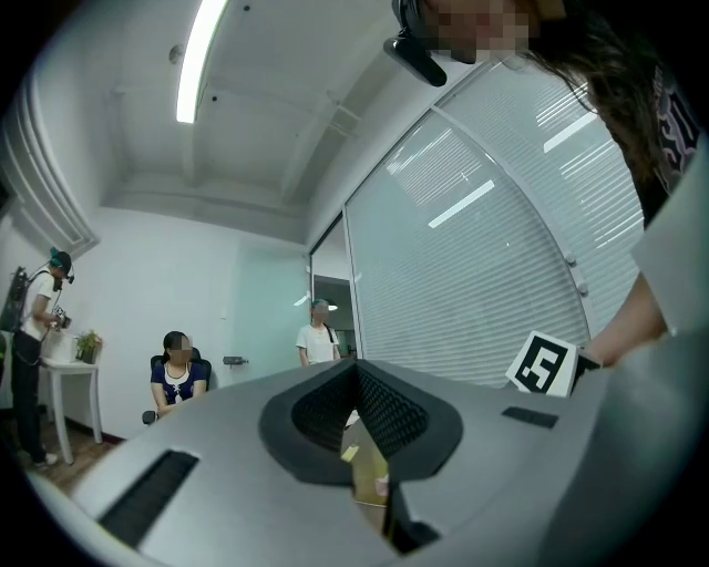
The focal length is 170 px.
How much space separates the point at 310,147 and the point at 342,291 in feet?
7.12

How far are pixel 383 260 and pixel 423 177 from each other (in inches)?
21.67

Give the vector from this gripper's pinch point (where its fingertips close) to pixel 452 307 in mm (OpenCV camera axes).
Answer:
(400, 63, 527)

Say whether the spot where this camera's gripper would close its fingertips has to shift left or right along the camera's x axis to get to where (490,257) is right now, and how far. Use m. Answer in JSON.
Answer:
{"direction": "right", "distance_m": 0.509}

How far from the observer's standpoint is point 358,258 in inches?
48.79

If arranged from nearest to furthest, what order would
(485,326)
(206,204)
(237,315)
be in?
(485,326) → (237,315) → (206,204)

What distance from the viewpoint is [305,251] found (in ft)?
7.24

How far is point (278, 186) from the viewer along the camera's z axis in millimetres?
2439

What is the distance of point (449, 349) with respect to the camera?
61.3 centimetres

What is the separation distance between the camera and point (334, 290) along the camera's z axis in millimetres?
2682

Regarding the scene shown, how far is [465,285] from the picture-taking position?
60.3cm

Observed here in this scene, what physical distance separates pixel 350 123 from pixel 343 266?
2026 millimetres

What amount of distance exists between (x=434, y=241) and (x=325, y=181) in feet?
6.88

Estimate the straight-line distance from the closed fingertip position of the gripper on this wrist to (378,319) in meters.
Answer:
0.90

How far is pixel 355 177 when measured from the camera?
150.1 cm

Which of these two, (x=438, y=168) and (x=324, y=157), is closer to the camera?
(x=438, y=168)

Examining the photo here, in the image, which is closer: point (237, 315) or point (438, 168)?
point (438, 168)

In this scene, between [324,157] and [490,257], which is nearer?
[490,257]

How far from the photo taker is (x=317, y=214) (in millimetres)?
2213

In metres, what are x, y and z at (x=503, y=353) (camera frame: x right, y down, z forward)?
(0.519, 0.261, 0.442)

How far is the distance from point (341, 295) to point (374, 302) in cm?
172.8

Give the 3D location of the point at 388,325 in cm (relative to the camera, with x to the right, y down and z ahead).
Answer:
(18.8, 25.6, 90.9)

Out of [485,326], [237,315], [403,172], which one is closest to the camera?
[485,326]

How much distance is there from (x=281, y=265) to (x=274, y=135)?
1.75 m

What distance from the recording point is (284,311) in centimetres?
176.1

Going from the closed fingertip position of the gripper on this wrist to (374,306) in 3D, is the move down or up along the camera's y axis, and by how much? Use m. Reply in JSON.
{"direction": "down", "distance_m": 0.113}

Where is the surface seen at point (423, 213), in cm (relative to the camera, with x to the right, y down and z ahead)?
(36.6, -35.3, 82.0)
